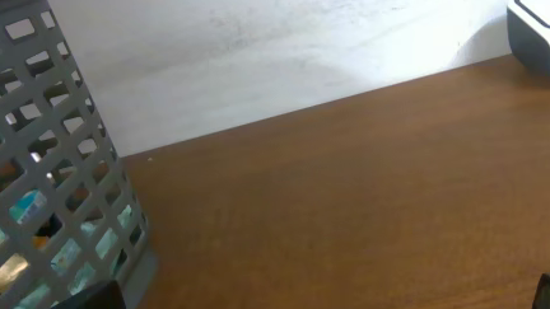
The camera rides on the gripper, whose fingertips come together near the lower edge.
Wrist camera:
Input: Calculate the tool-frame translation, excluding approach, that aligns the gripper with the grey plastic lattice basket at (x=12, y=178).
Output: left by 21.0 cm / down by 6.0 cm
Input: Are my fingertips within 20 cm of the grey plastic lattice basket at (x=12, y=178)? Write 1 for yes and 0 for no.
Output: 0
